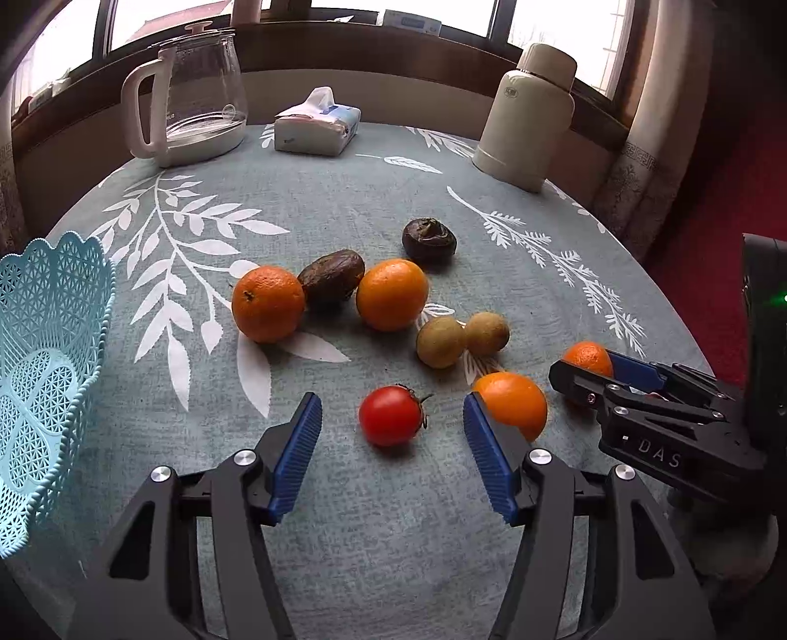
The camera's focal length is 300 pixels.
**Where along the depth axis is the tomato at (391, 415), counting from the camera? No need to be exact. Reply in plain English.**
Looks like 5 inches.

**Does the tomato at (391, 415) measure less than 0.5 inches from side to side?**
no

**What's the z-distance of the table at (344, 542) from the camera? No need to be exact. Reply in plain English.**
I'd say 4 inches.

